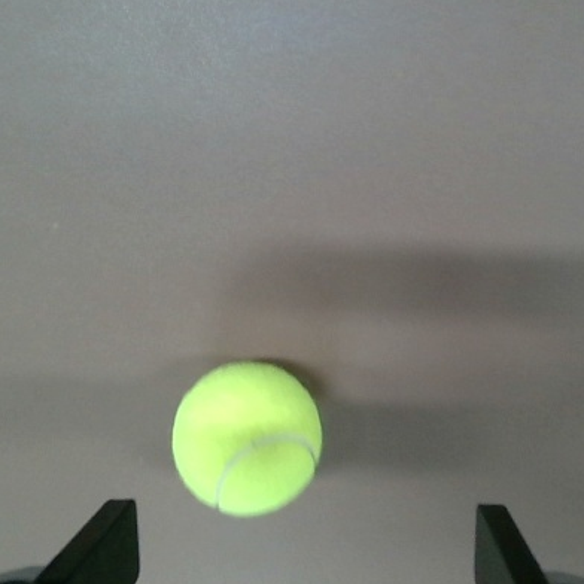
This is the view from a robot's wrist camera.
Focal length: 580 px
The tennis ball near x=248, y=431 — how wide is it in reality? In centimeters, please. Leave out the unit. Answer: 6.2
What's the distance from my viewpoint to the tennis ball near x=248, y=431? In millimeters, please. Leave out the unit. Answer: 230
